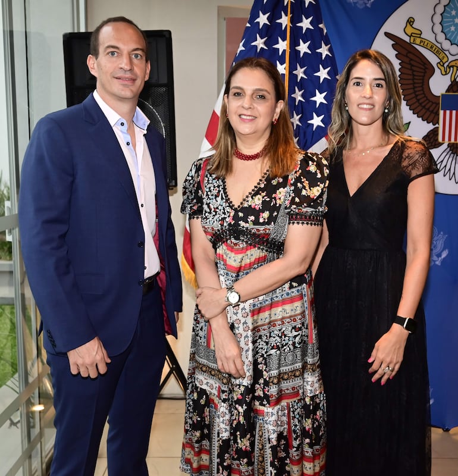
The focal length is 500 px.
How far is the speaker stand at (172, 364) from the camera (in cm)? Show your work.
Endpoints: (167, 339), (160, 396)
Actual size ≈ 37.7 cm
Apparent size = √((167 − 160)² + (396 − 339)²) = 57 px
Distance = focal length × actual size / apparent size = 500 × 37.7 / 57 = 330.7 cm
